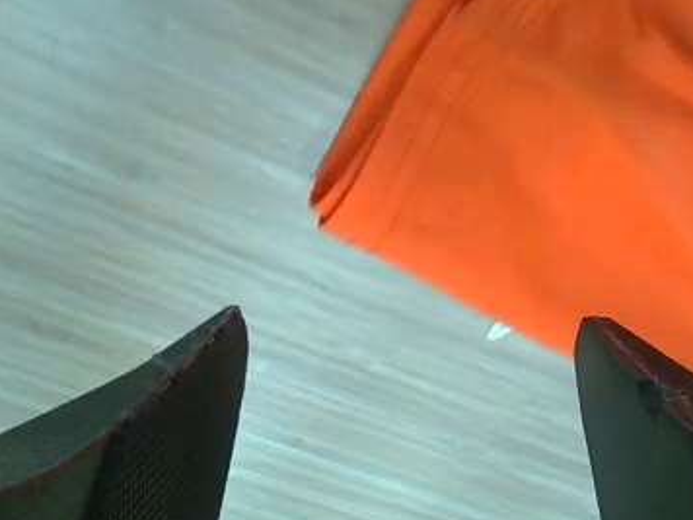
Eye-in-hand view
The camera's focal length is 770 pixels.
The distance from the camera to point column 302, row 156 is 9.0 inches.
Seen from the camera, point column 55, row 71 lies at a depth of 8.7 inches.
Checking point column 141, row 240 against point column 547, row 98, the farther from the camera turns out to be point column 141, row 240.
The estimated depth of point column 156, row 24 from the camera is 8.3 inches.
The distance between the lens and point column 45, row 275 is 10.0 inches.
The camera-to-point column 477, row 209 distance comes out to 9.1 inches.
